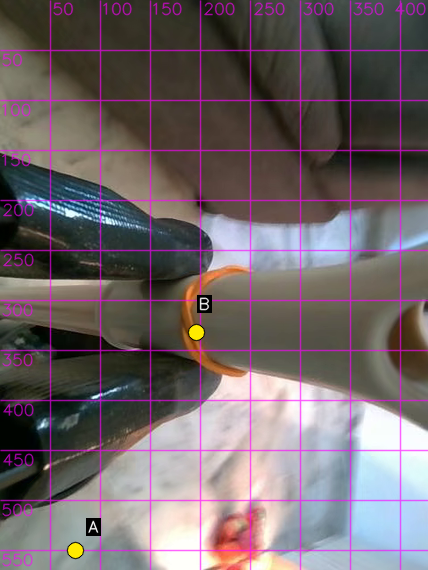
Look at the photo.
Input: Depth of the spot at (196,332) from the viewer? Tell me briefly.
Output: 3.0 inches or so.
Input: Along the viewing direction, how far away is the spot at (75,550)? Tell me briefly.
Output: Looks like 34.2 inches.
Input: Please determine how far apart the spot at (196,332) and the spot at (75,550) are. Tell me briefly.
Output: 41.6 inches
